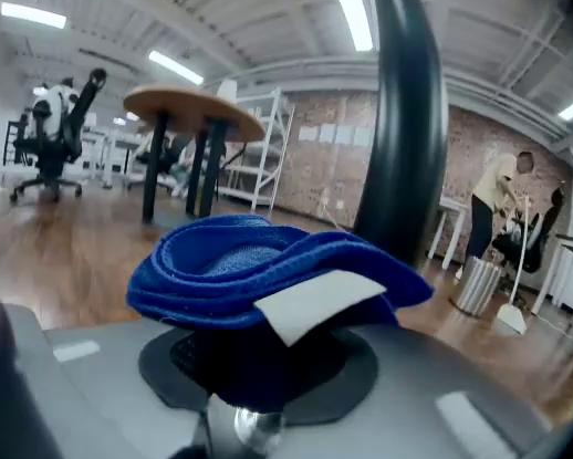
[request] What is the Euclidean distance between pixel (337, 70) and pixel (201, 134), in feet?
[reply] 7.3
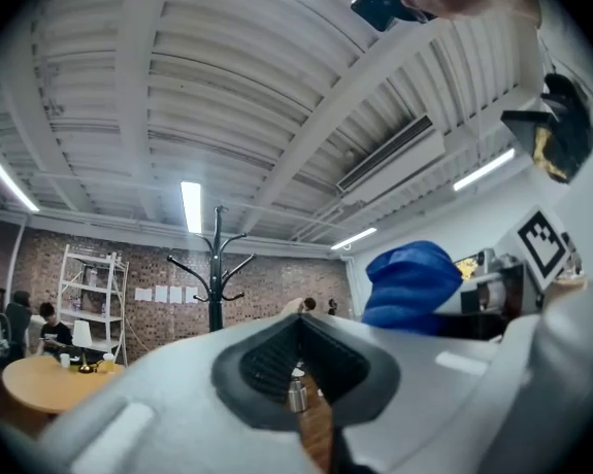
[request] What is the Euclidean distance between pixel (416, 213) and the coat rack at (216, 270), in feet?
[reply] 10.9
